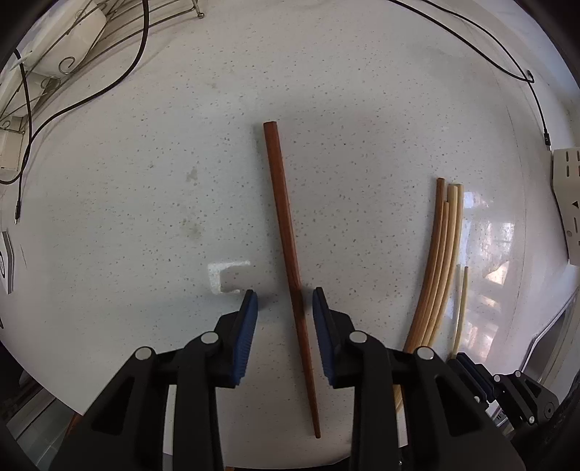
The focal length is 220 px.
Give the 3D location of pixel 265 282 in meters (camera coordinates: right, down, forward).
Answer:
(-0.013, 0.023, 0.129)

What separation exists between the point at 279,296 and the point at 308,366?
58 millimetres

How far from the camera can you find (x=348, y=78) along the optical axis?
0.369ft

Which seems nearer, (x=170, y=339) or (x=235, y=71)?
(x=235, y=71)

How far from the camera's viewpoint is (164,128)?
4.54 inches

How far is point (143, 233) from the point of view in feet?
0.408

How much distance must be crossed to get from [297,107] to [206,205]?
0.080 m

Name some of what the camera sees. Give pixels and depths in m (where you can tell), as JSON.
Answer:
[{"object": "wire rack", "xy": [65, 47]}, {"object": "dark red-brown chopstick", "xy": [284, 224], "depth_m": 0.124}]

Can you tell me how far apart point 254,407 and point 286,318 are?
0.302 ft

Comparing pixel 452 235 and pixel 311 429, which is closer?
pixel 452 235

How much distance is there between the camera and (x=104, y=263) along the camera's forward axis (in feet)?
0.415

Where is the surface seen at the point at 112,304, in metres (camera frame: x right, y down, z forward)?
(-0.137, 0.048, 0.131)

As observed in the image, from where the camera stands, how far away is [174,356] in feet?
0.231

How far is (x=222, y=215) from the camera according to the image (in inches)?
4.88

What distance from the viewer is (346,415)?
14.7cm

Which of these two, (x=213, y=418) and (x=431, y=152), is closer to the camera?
(x=213, y=418)

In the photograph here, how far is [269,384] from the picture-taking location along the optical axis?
140 millimetres
